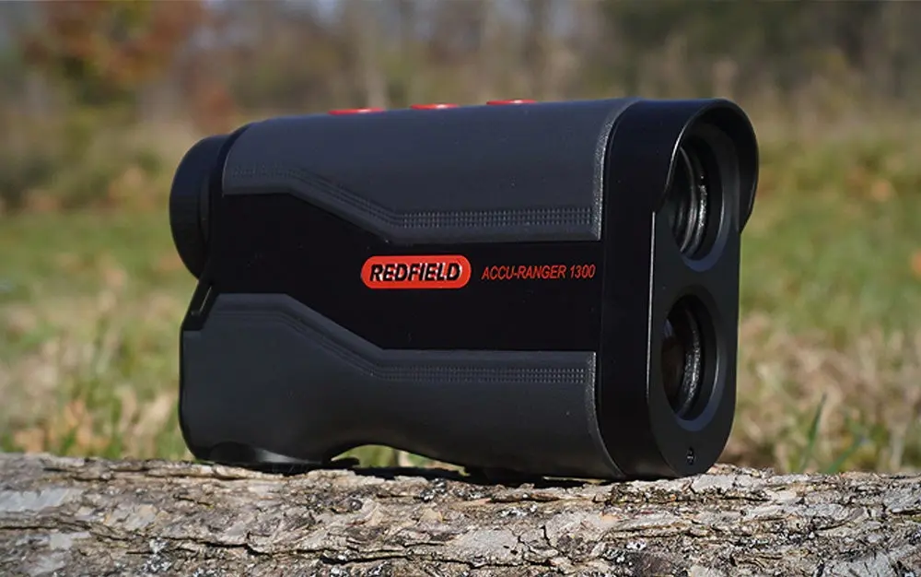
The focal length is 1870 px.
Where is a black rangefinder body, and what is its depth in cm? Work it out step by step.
Pixel: (470, 288)
Edge pixels: (193, 297), (737, 274)
Apparent size = √((737 − 193)² + (297 − 274)²) = 544 px
Physical size ≈ 10.6 cm
Distance = focal length × physical size ÷ apparent size = 1870 × 10.6 ÷ 544 = 36.4 cm
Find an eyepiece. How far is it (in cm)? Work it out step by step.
Pixel: (193, 202)
Edge pixels: (186, 266), (203, 139)
Apparent size = √((203 − 186)² + (266 − 139)²) = 128 px
Physical size ≈ 2.7 cm
Distance = focal length × physical size ÷ apparent size = 1870 × 2.7 ÷ 128 = 39.4 cm
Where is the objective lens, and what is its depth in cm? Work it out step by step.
Pixel: (682, 359)
Edge pixels: (682, 301), (682, 416)
Apparent size = 416 − 301 = 115 px
Physical size ≈ 2.3 cm
Distance = focal length × physical size ÷ apparent size = 1870 × 2.3 ÷ 115 = 37.4 cm
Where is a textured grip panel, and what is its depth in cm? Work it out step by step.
Pixel: (383, 394)
Edge pixels: (184, 365), (597, 428)
Apparent size = √((597 − 184)² + (428 − 365)²) = 418 px
Physical size ≈ 8.3 cm
Distance = focal length × physical size ÷ apparent size = 1870 × 8.3 ÷ 418 = 37.1 cm
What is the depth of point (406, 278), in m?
0.365
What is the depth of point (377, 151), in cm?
37.2
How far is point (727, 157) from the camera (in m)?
0.375
